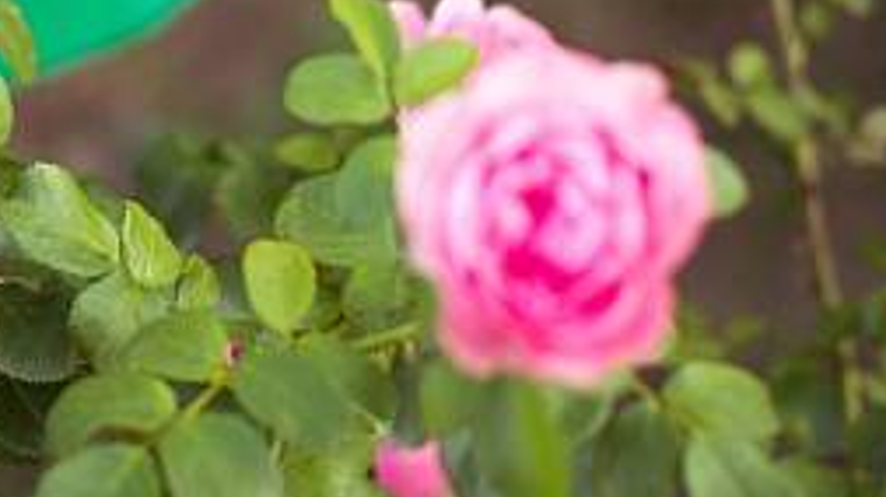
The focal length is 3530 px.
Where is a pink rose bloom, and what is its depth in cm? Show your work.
Location: (551, 215)
Opposite edges: (548, 379), (558, 50)
Size in pixels = √((558 - 548)² + (379 - 50)²) = 329 px
Physical size ≈ 6.9 cm
Distance = focal length × physical size / size in pixels = 3530 × 6.9 / 329 = 74.0 cm
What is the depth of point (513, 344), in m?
0.74
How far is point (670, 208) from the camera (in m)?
0.73
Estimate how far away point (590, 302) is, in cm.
73.3
